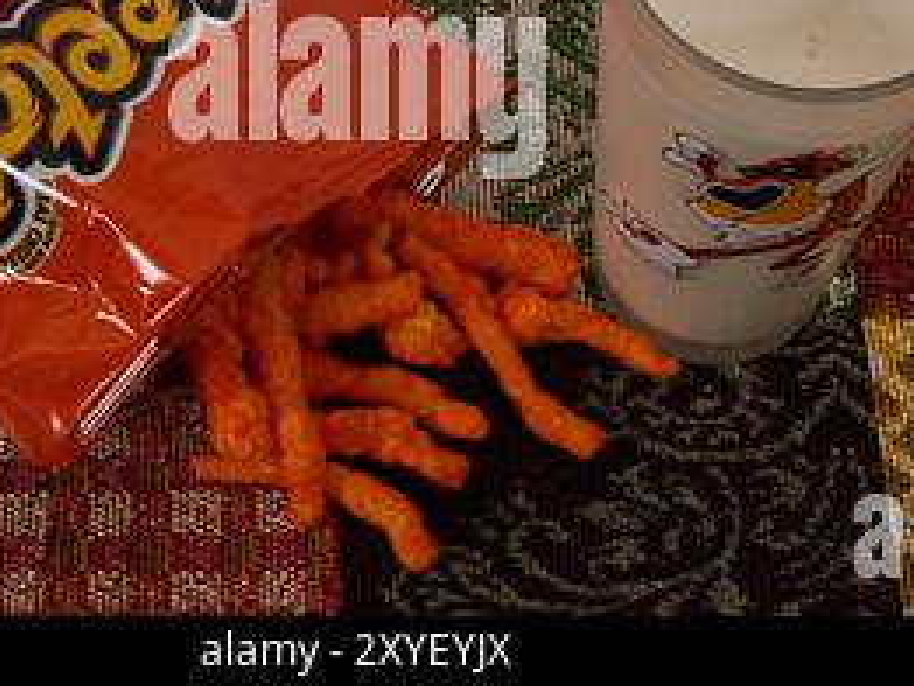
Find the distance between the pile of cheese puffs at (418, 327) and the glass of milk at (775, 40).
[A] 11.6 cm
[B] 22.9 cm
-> [A] 11.6 cm
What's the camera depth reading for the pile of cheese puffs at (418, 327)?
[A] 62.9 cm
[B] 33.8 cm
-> [A] 62.9 cm
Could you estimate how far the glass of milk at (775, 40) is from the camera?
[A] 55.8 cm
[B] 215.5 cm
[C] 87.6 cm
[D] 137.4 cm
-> [A] 55.8 cm
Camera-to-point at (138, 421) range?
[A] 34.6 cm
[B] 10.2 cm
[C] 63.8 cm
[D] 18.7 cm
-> [C] 63.8 cm
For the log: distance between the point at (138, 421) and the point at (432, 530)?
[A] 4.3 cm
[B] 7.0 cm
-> [B] 7.0 cm
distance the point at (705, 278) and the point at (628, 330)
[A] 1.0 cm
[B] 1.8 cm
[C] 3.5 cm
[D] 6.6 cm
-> [C] 3.5 cm
